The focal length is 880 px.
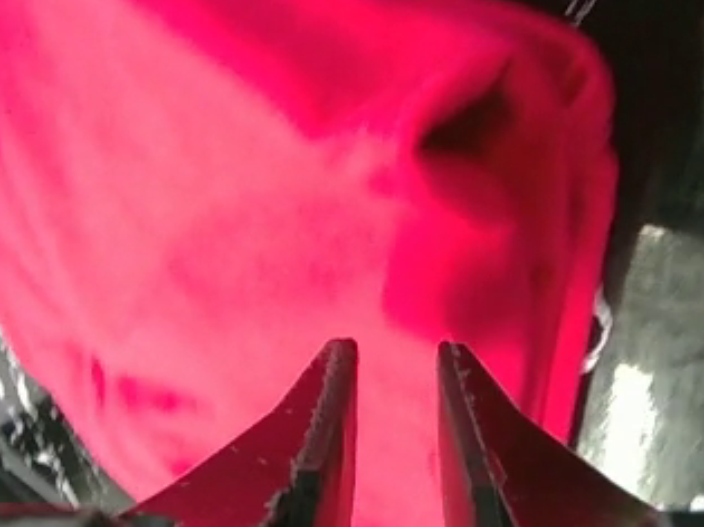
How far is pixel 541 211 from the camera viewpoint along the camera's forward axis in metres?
0.142

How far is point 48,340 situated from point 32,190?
0.068 metres

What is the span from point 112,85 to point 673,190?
0.399 ft

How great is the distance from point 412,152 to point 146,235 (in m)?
0.108

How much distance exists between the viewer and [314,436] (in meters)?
0.101

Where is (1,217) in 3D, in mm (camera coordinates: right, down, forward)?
(-110, -15, 281)

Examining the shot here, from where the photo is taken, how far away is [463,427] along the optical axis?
103mm

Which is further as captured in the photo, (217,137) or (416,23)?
(217,137)

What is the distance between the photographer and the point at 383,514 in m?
0.210

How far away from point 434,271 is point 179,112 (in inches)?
2.62

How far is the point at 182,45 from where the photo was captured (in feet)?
0.531

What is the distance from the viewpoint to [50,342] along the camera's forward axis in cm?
30.0

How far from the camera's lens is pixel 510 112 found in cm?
13.3

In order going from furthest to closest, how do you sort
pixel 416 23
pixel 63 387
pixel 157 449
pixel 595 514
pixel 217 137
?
1. pixel 63 387
2. pixel 157 449
3. pixel 217 137
4. pixel 416 23
5. pixel 595 514

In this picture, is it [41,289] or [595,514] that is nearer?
[595,514]

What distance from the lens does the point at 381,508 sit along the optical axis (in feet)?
0.685

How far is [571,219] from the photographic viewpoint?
0.148 meters

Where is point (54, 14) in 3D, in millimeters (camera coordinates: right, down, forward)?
(-66, -55, 196)

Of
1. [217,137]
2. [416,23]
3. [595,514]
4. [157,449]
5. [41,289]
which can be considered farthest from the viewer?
[41,289]

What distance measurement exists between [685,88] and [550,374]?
61mm

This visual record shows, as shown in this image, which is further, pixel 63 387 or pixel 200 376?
pixel 63 387

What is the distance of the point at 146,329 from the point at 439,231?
123 mm

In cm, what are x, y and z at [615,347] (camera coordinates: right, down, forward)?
(5.1, 1.6, 16.8)
